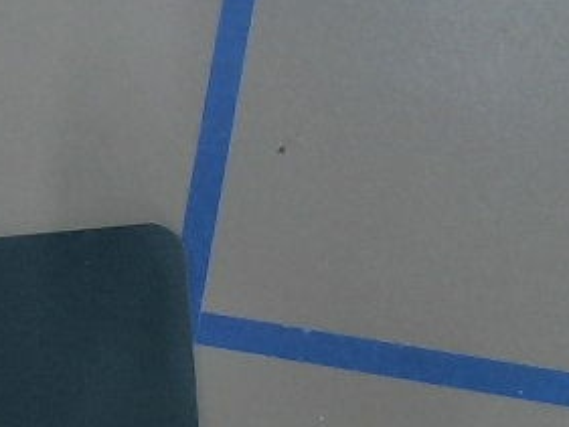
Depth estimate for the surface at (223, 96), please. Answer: Around 28.8 centimetres
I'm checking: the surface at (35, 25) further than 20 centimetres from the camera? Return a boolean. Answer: True
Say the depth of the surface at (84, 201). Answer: Around 28.8 centimetres
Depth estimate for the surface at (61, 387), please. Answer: Around 28.1 centimetres
